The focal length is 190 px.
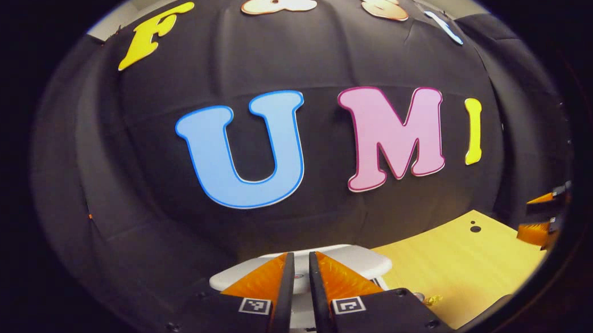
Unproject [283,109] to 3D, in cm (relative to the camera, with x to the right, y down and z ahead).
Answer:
(-3.1, -15.5, 41.3)

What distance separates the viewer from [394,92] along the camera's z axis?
407 millimetres

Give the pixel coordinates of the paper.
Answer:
(432, 299)

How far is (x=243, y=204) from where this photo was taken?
475 mm

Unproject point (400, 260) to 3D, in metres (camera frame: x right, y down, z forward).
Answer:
(0.371, 0.382, 0.492)

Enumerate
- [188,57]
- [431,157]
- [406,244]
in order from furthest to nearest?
1. [406,244]
2. [431,157]
3. [188,57]

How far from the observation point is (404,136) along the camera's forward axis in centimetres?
43.8

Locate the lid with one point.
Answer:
(360, 259)

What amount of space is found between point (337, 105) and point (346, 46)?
0.667 feet

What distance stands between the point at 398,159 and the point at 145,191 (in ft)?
2.611

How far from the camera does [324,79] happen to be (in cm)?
40.0

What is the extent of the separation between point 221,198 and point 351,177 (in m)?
0.361

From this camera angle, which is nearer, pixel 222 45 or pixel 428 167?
pixel 222 45

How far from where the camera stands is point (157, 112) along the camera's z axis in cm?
39.2

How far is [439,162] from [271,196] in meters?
0.550

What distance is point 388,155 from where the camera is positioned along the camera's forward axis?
0.455 m

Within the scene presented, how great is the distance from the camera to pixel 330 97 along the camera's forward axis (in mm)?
411

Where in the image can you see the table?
(460,260)

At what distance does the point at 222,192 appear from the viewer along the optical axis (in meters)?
0.461

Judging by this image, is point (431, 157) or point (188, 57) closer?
point (188, 57)
